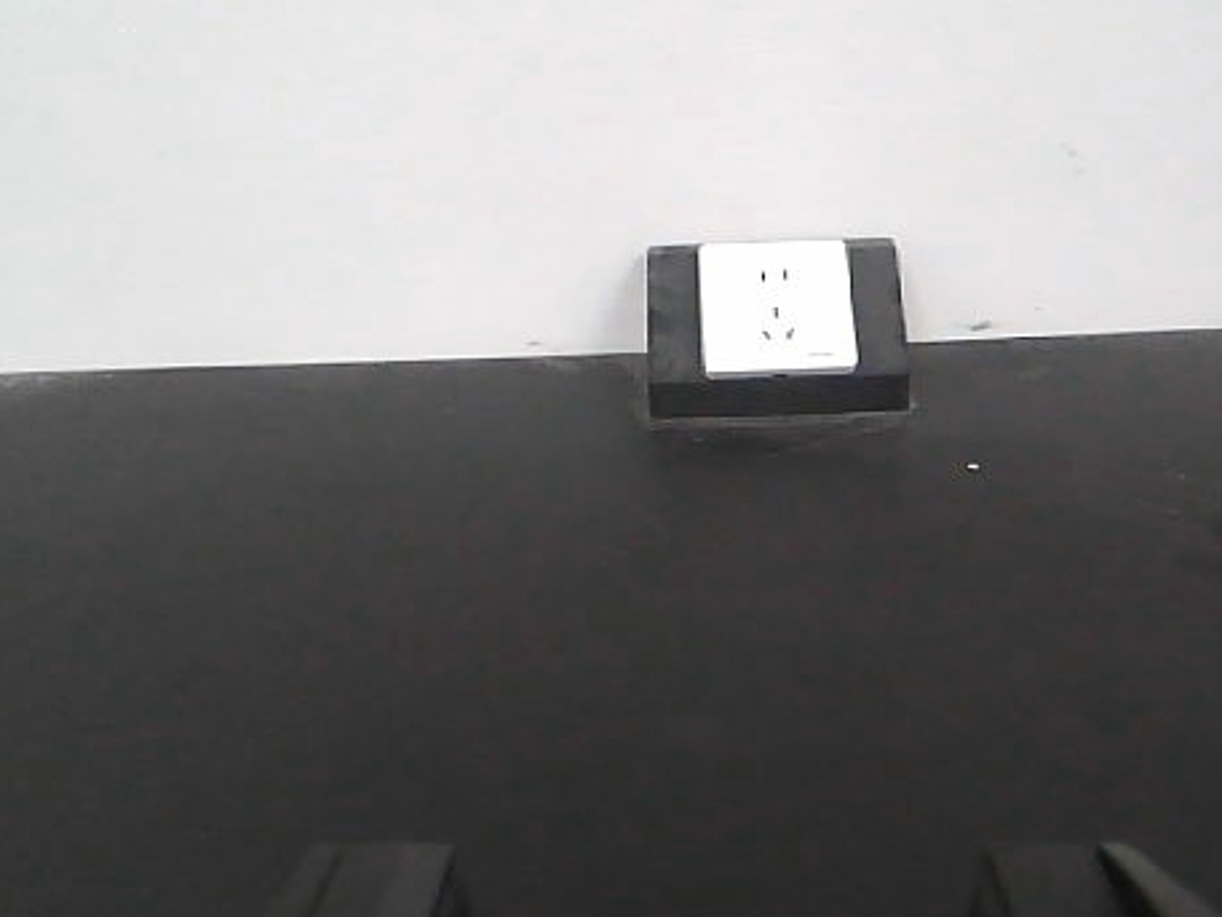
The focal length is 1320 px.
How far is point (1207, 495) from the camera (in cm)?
65.7
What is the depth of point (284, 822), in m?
0.496
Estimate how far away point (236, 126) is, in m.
0.729
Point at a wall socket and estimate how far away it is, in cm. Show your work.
Pixel: (776, 298)
Endpoints: (702, 311), (852, 306)
Span in pixels = sqrt((852 - 702)**2 + (311 - 306)**2) = 150 px
Physical span ~ 8.4 cm
Depth = focal length * physical span / span in pixels = 1320 * 8.4 / 150 = 73.9 cm
